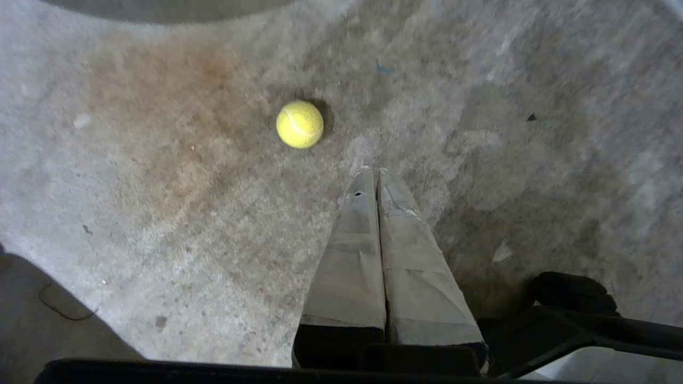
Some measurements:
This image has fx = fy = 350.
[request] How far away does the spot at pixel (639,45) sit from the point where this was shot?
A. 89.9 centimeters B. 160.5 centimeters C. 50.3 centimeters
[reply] C. 50.3 centimeters
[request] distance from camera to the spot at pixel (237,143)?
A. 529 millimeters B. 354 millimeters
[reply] A. 529 millimeters
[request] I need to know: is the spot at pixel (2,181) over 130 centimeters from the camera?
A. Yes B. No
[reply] B. No
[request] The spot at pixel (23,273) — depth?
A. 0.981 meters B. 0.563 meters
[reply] B. 0.563 meters
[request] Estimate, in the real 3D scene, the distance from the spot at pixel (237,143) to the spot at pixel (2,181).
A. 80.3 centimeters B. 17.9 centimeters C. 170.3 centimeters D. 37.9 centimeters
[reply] D. 37.9 centimeters
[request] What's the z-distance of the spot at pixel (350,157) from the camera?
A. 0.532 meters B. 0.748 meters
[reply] A. 0.532 meters
